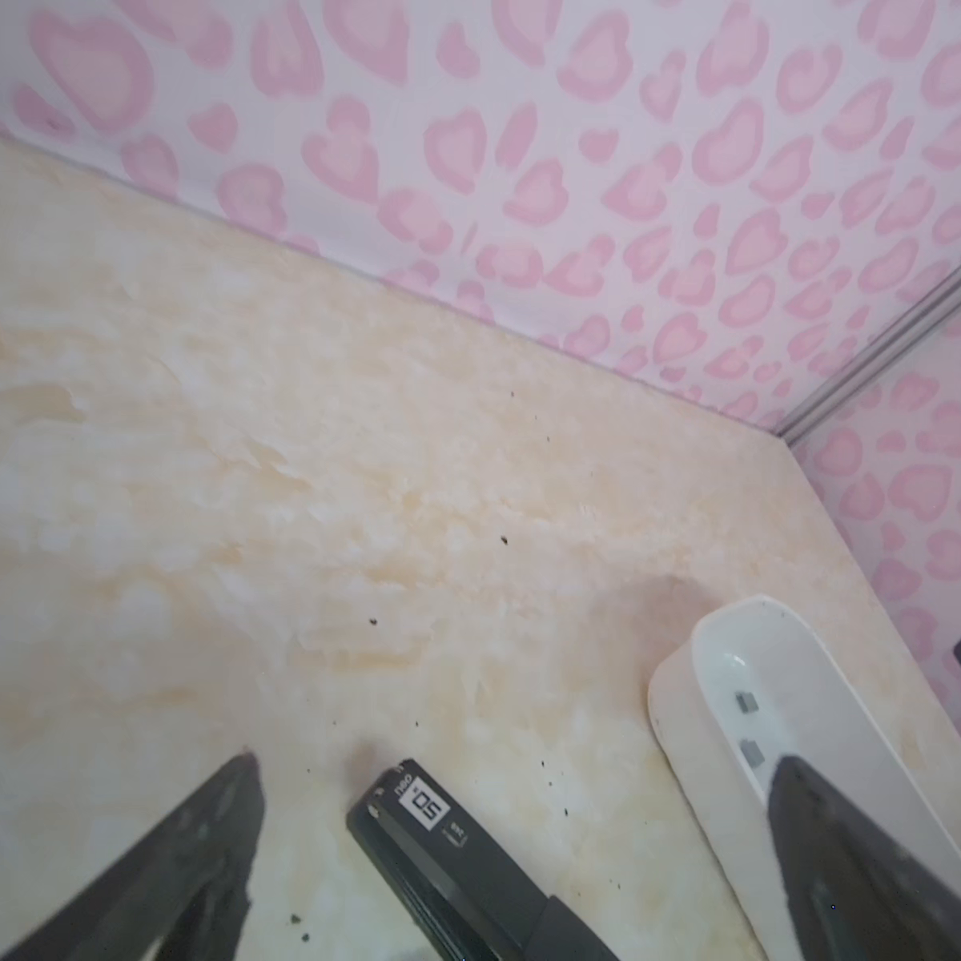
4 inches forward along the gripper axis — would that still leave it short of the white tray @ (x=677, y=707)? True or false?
True

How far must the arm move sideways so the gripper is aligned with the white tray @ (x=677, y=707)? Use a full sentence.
For the fingers to line up with the white tray @ (x=677, y=707), the hand should shift 4.3 inches to the right.

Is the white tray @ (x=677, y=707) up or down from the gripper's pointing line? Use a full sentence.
For pointing at the white tray @ (x=677, y=707), the required vertical shift in the gripper frame is down.

